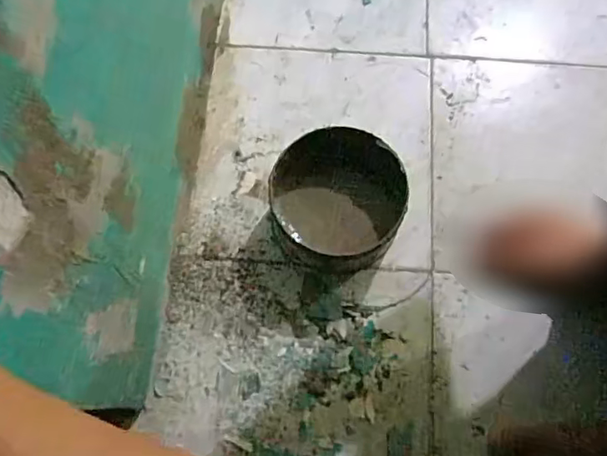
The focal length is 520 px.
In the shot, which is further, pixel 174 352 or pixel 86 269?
pixel 174 352

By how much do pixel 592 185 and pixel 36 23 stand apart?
581mm

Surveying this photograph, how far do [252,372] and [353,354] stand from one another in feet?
0.366

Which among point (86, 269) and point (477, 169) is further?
point (477, 169)

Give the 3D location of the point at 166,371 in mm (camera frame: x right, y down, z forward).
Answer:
(-148, 155, 584)

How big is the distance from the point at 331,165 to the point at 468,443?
0.323m

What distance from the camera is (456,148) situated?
64.6cm

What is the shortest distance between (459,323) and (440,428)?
113mm

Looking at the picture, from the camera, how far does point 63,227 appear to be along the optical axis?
0.386m

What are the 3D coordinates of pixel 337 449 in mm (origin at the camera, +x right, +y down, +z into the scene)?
(36, 228, 549)

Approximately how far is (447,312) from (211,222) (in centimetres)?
29.6

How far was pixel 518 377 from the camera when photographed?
1.828 feet

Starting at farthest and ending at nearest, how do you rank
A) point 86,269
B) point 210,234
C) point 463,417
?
1. point 210,234
2. point 463,417
3. point 86,269

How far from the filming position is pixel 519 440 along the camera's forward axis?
1.747 feet

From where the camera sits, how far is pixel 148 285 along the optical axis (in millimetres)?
608

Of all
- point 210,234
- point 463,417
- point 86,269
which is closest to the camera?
point 86,269

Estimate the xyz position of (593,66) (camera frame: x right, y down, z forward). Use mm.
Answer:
(393, -219, 671)

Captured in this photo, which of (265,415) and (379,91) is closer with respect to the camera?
(265,415)

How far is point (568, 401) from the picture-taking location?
536mm

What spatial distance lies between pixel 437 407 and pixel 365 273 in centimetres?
16.2

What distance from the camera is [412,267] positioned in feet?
1.980

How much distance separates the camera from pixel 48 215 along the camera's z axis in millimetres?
364

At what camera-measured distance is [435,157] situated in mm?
643
